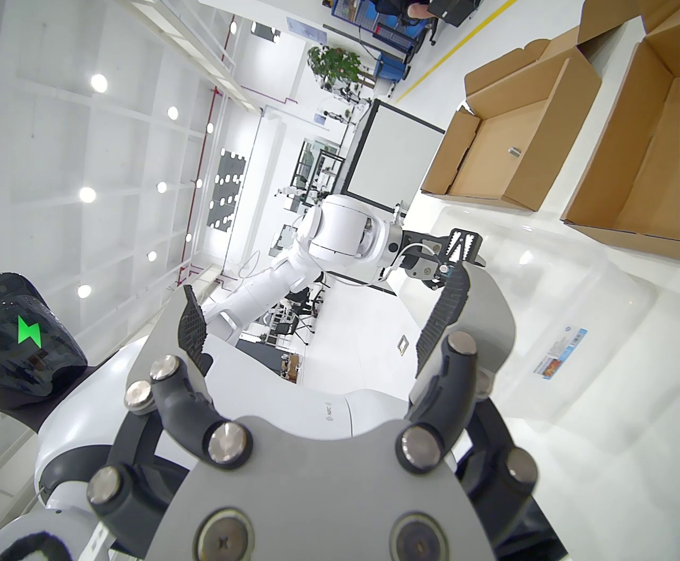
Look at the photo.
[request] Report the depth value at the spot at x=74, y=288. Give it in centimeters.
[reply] approximately 353.3 cm
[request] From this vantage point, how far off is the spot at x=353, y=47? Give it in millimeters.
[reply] approximately 4007 mm
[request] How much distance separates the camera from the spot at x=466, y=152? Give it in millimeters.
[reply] approximately 624 mm
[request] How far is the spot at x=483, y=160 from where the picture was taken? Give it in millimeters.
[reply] approximately 547 mm
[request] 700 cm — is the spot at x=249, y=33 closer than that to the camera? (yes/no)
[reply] yes
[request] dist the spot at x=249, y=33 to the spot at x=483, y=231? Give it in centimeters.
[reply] approximately 652.3 cm
